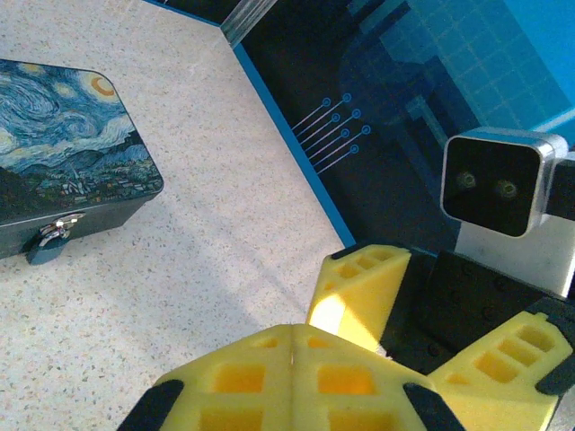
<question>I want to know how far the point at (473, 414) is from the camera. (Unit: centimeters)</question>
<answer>9.6 cm.</answer>
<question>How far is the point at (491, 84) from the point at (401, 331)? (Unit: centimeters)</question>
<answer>53.3 cm.</answer>
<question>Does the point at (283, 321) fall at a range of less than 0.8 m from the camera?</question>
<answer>Yes.</answer>
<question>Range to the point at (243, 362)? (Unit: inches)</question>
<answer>2.8 in.</answer>
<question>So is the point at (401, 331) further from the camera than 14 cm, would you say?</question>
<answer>Yes.</answer>
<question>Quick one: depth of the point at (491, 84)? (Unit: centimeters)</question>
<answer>55.8 cm.</answer>
